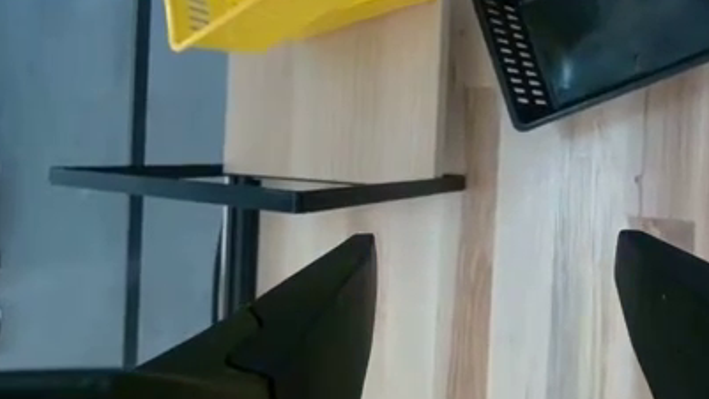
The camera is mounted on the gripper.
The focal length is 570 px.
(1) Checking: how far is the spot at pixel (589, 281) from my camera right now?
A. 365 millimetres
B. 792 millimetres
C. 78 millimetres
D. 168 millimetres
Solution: A
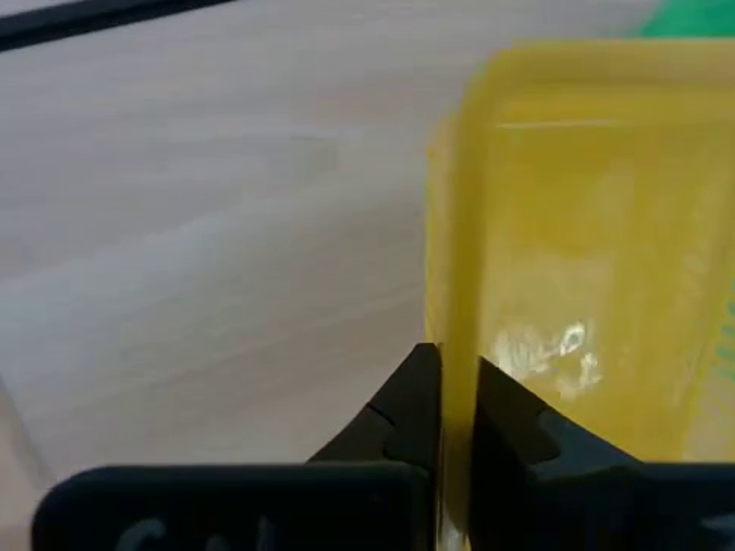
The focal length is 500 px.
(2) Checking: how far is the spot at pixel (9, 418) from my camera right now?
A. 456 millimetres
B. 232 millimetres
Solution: B
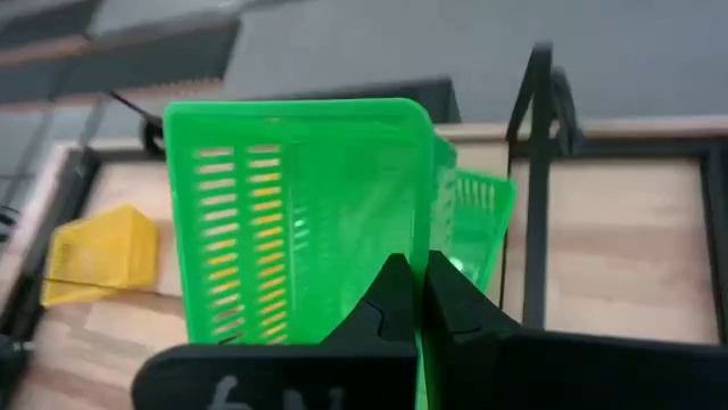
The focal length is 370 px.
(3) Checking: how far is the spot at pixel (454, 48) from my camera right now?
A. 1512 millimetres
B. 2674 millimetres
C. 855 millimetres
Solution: A
